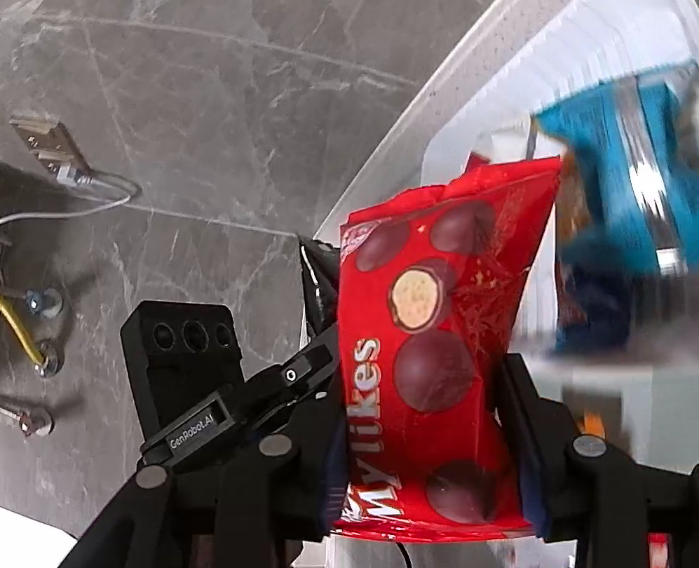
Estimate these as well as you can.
Question: I want the one farther from the camera, pixel 268,57 or the white tray at 660,1.
Answer: Pixel 268,57.

Question: So how far away from us is pixel 556,413 in this picture, in inches?
Answer: ~3.3 inches.

Question: Taking depth into account, what's the distance between the white tray at 660,1 and pixel 268,57, in inches?
Answer: ~11.1 inches.

Question: How much farther away does pixel 67,257 sit than pixel 636,94, in inches?
Answer: ~19.1 inches.

Question: Estimate the true distance between pixel 636,94 and pixel 556,413. In inches, please.
Answer: ~4.6 inches.

